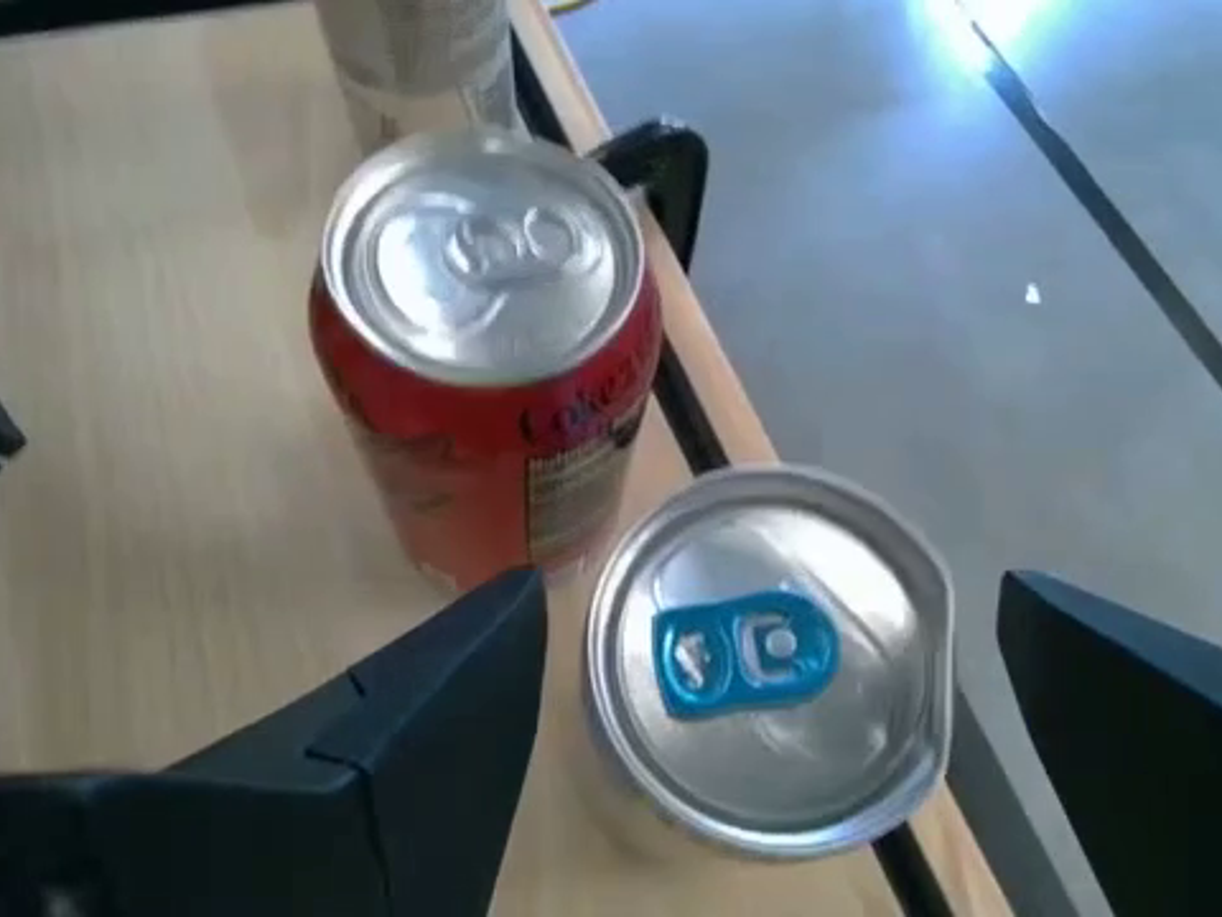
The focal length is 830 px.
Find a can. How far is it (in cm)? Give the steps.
Location: (770, 622)
Edge pixels: (767, 467), (767, 857)
Size in pixels = 857 - 467 = 390 px
True size ~ 5.1 cm
Depth = focal length * true size / size in pixels = 830 * 5.1 / 390 = 10.9 cm
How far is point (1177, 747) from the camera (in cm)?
7.2
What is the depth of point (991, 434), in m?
1.408
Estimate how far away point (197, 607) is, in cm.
22.6
